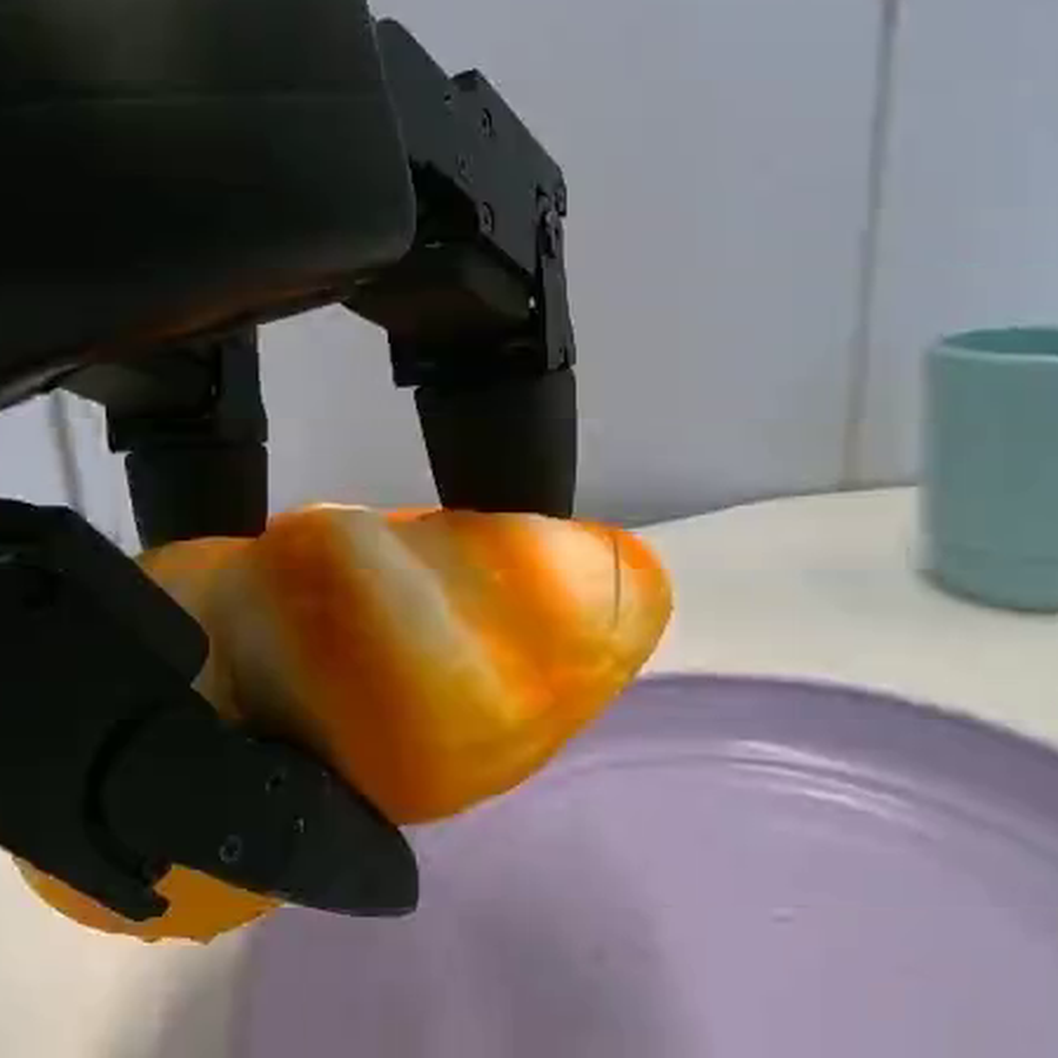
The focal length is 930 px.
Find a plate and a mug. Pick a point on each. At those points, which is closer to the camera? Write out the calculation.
Plate: at (793, 894), depth ≈ 20.8 cm
Mug: at (1040, 466), depth ≈ 32.2 cm
Depths: 20.8 < 32.2
Answer: plate
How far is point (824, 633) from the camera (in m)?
0.341
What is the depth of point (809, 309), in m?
0.447
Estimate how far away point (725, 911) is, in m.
0.205
